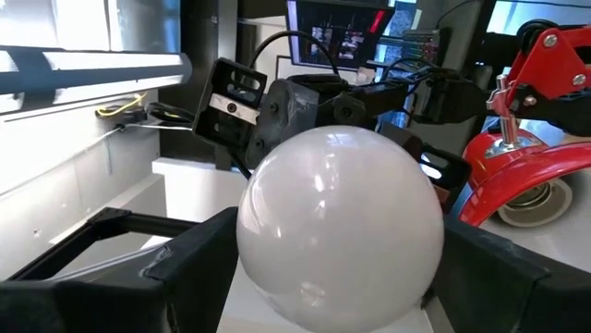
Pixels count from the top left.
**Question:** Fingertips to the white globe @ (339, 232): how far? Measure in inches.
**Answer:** The fingertips are 1.3 in from the white globe @ (339, 232).

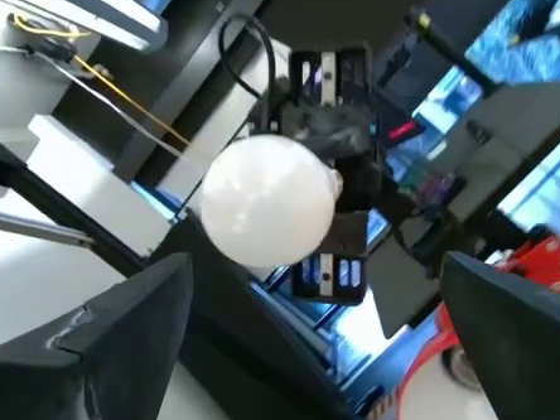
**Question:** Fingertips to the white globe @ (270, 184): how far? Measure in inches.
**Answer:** The fingertips are 2.3 in from the white globe @ (270, 184).

